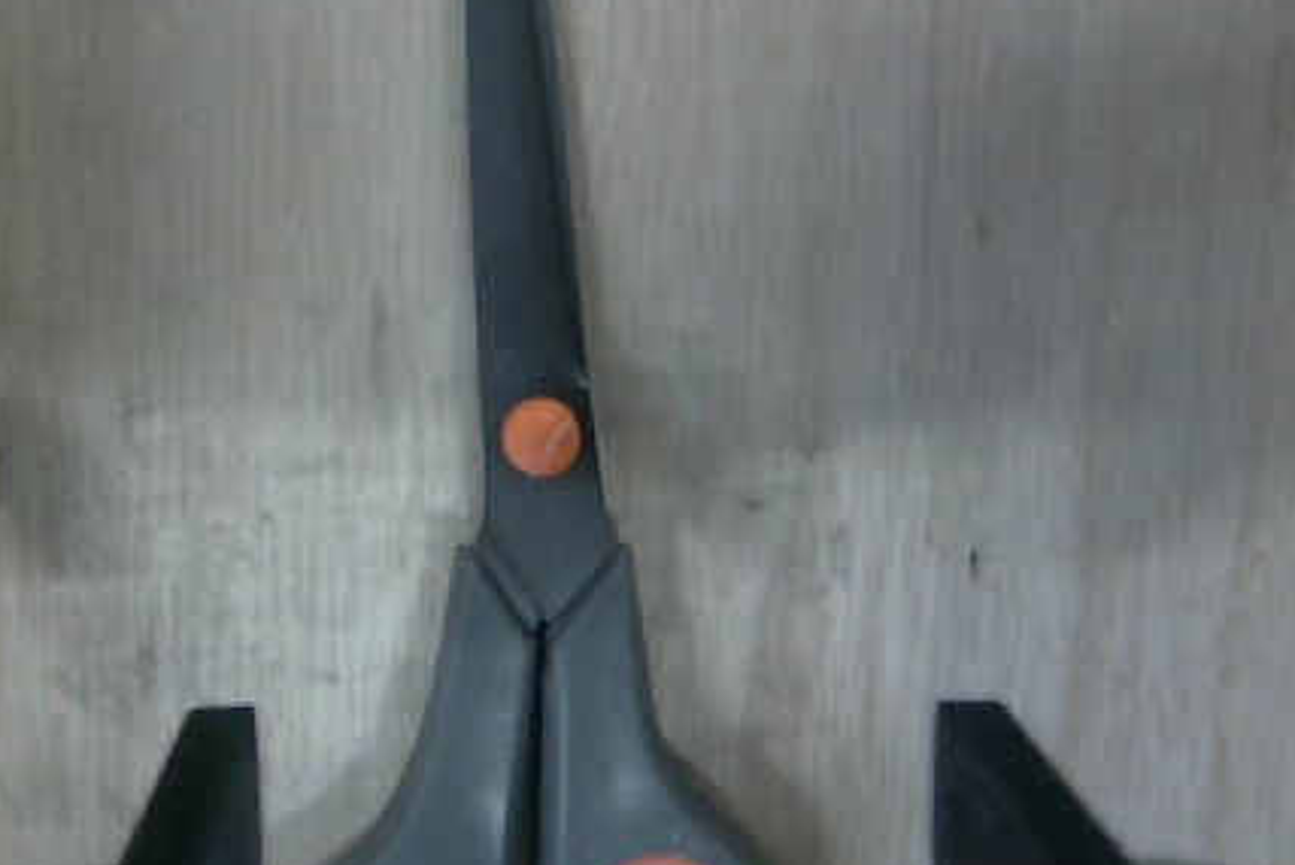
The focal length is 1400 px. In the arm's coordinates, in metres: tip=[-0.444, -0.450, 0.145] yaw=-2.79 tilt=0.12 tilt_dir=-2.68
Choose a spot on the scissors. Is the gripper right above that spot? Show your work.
Scissors: at (544, 796)
Going straight down, the gripper lands at: (563, 697)
Offset right in the image: about -0.002 m
Offset up in the image: about -0.013 m
Image right, in the arm's axes = (cos(yaw), sin(yaw)) = (cos(-2.79), sin(-2.79)) = (-0.939, -0.344)
Image up, in the arm's axes = (-sin(yaw), cos(yaw)) = (0.344, -0.939)
Move = offset right * image right + offset up * image up = -0.002 * (-0.939, -0.344) + (-0.013) * (0.344, -0.939) = (-0.003, 0.013) m
New position = tip + move = (-0.444, -0.450) + (-0.003, 0.013) = (-0.447, -0.437) m
Distance to move = sqrt((-0.003)^2 + 0.013^2) = 0.013 m
Lined up (within 0.02 m)? 0.013 < 0.02, so yes
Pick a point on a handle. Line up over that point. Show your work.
Handle: at (626, 814)
Going straight down, the gripper lands at: (563, 697)
Offset right in the image: about 0.008 m
Offset up in the image: about -0.015 m
Image right, in the arm's axes = (cos(yaw), sin(yaw)) = (cos(-2.79), sin(-2.79)) = (-0.939, -0.344)
Image up, in the arm's axes = (-sin(yaw), cos(yaw)) = (0.344, -0.939)
Move = offset right * image right + offset up * image up = 0.008 * (-0.939, -0.344) + (-0.015) * (0.344, -0.939) = (-0.013, 0.011) m
New position = tip + move = (-0.444, -0.450) + (-0.013, 0.011) = (-0.457, -0.439) m
Distance to move = sqrt((-0.013)^2 + 0.011^2) = 0.017 m
Lined up already (within 0.02 m)? 0.017 < 0.02, so yes
